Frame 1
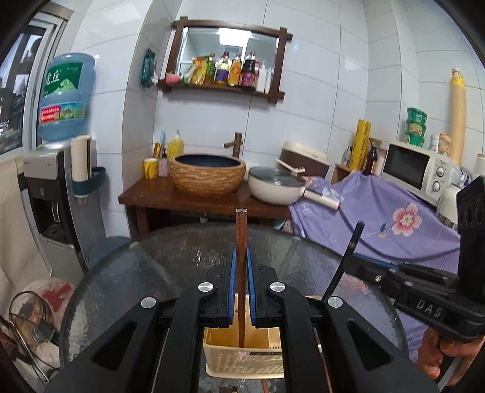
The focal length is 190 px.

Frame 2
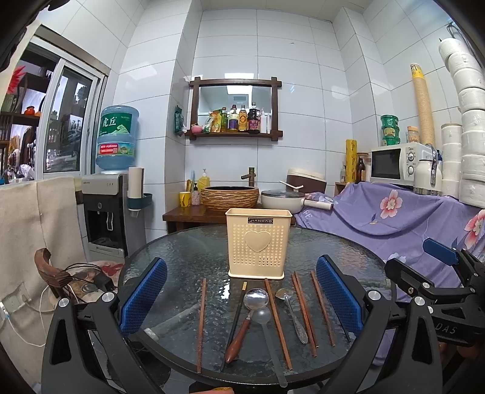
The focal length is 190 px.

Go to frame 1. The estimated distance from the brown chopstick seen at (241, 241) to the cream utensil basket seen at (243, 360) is 14.6 cm.
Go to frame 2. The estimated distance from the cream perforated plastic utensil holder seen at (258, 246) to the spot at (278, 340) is 21.2 cm.
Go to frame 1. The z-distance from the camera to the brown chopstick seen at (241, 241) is 11.9 cm.
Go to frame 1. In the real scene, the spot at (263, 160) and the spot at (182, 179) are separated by 60.5 cm, point to point.
